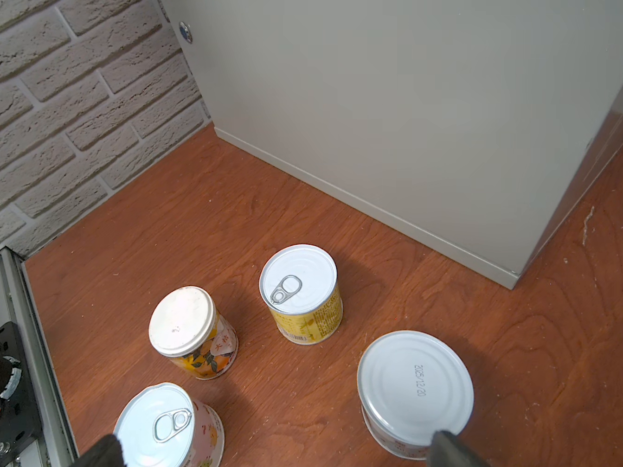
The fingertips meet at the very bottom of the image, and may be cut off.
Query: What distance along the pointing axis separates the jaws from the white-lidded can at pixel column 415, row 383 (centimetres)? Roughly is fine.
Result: Roughly 10 centimetres.
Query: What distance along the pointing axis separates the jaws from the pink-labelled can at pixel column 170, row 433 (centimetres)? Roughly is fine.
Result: Roughly 11 centimetres.
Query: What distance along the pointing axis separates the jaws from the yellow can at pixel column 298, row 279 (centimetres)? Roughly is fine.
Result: Roughly 20 centimetres.
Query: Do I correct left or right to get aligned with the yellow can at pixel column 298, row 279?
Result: For the yellow can at pixel column 298, row 279, it's right.
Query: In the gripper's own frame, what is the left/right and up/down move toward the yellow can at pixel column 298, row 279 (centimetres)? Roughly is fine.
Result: To center the yellow can at pixel column 298, row 279 on the tool axis, the gripper moves 3 centimetres right and 5 centimetres down.
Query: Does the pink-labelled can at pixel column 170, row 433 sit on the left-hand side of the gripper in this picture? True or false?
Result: True.
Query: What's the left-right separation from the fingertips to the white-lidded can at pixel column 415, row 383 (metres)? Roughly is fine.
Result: 0.10 metres right, more or less.
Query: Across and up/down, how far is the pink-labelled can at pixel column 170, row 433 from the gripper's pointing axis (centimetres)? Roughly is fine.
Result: The gripper should go 8 centimetres left and 13 centimetres down.
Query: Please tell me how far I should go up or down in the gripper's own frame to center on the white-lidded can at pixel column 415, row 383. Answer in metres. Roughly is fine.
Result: The up/down move of the end effector in its own frame that lines it up with the white-lidded can at pixel column 415, row 383 is 0.08 metres down.
